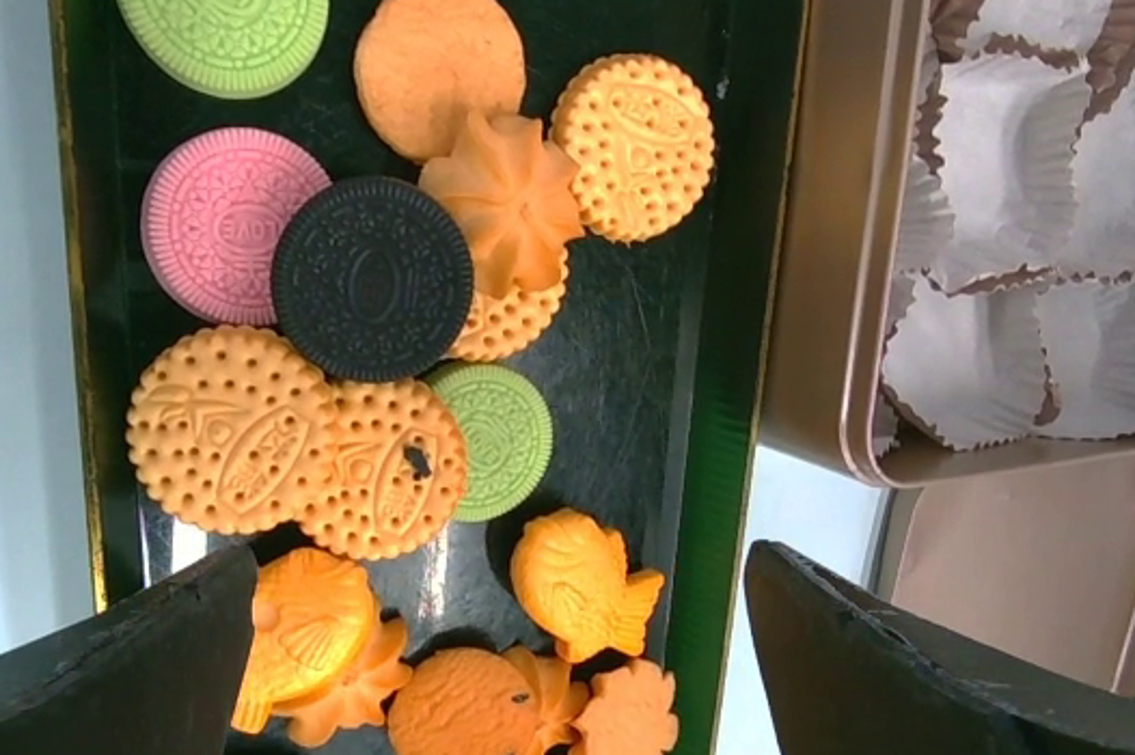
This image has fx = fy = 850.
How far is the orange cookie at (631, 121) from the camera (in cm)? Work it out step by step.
Actual size ≈ 4.6 cm
Opposite edges: (609, 58), (668, 227)
Apparent size = sqrt((668 - 609)^2 + (227 - 58)^2) = 179 px
Depth = focal length * actual size / apparent size = 850 * 4.6 / 179 = 21.8 cm
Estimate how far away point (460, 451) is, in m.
0.213
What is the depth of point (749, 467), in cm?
25.7
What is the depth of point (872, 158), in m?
0.211
